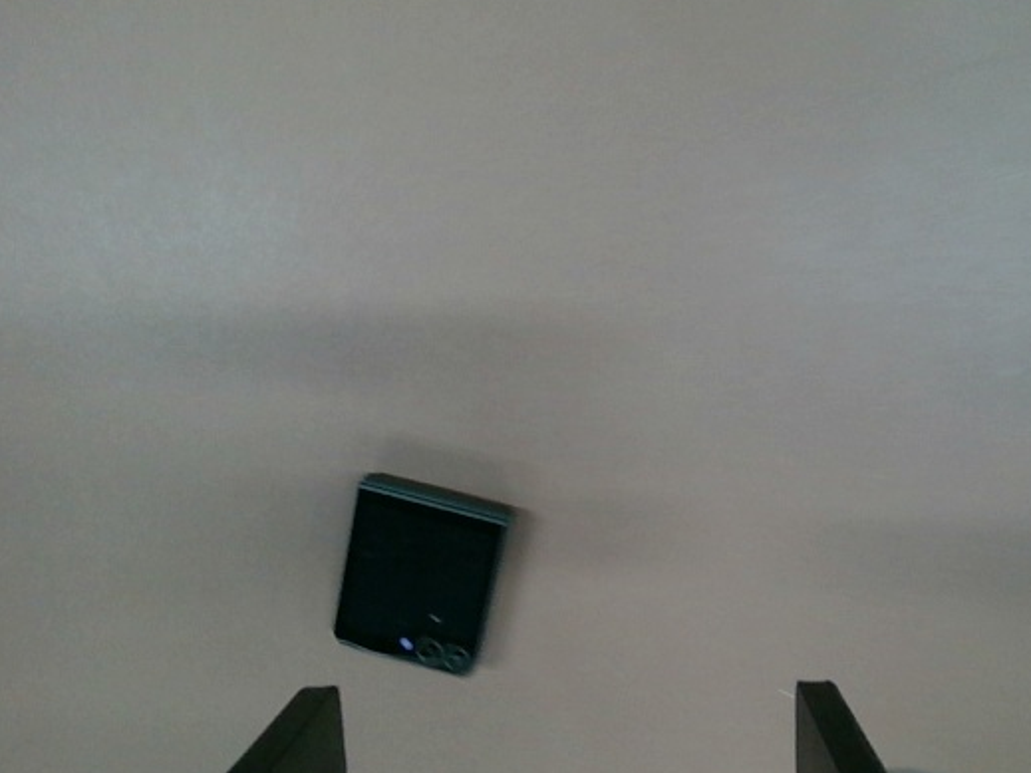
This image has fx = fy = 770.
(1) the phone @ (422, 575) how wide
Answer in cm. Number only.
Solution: 7.2
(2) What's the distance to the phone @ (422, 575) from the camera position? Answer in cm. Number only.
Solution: 35.5
